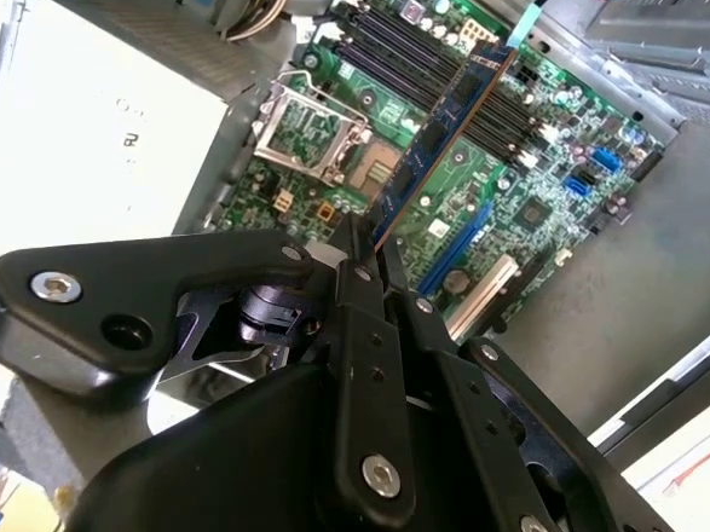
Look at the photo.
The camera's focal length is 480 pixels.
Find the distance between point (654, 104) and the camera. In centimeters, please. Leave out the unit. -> 33.0
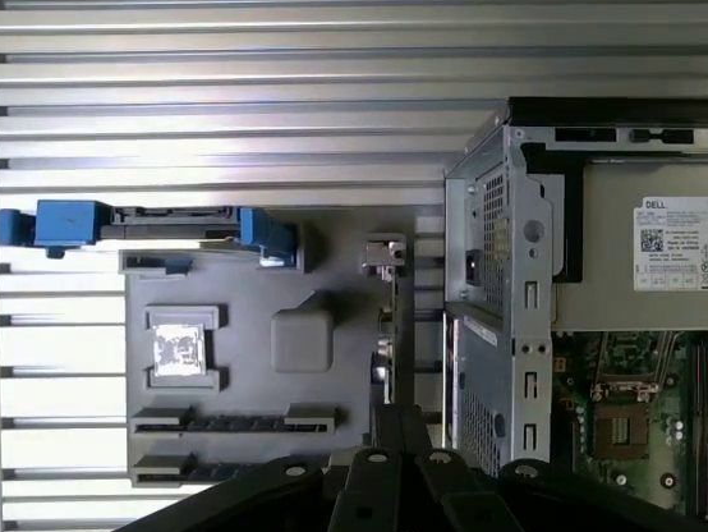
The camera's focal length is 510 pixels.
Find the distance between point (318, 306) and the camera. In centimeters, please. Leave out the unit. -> 28.6
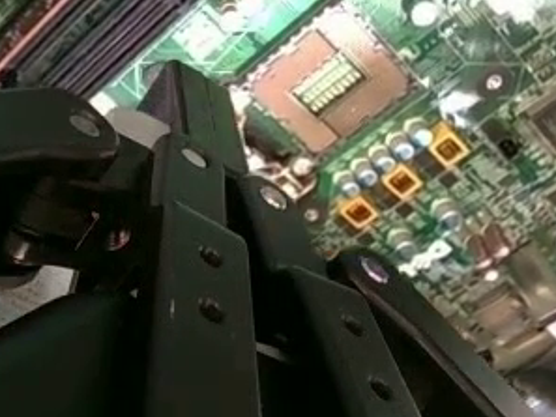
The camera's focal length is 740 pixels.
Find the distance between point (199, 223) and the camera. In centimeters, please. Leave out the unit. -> 9.8
